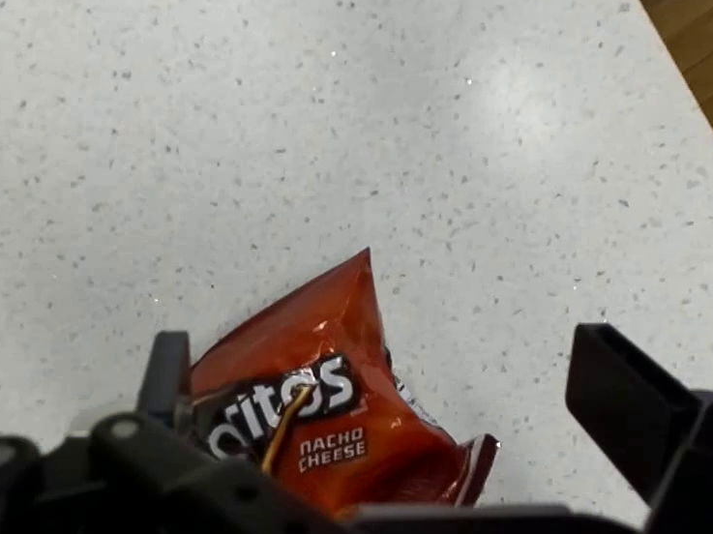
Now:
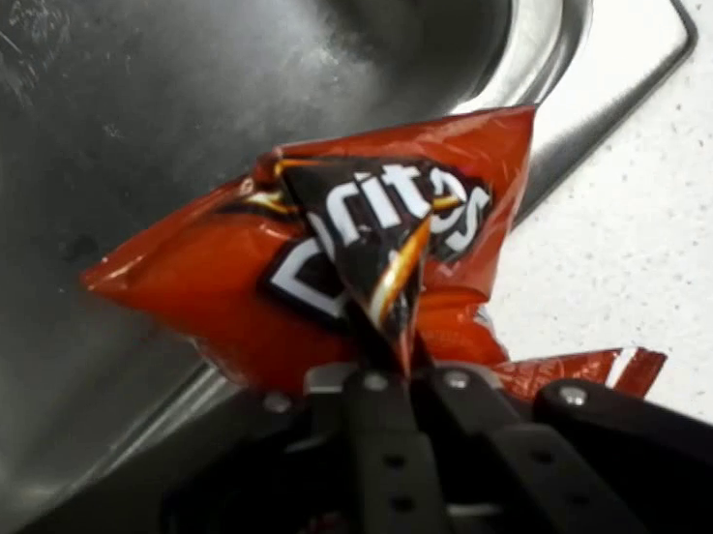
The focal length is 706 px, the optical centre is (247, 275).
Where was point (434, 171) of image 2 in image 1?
moved
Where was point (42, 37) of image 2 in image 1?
out of view
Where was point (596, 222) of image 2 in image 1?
out of view
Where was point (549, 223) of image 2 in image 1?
out of view
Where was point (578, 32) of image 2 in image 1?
out of view
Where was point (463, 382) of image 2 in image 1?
on the gripper
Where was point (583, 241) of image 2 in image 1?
out of view
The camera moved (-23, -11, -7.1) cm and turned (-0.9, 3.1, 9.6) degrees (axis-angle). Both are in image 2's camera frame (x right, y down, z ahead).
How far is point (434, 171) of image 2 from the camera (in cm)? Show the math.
In image 1: it moved, so can't triangulate
Depth by eye ≈ 15.5 cm
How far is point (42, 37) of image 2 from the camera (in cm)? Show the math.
In image 1: out of view, so can't triangulate
Depth by eye ≈ 39.7 cm
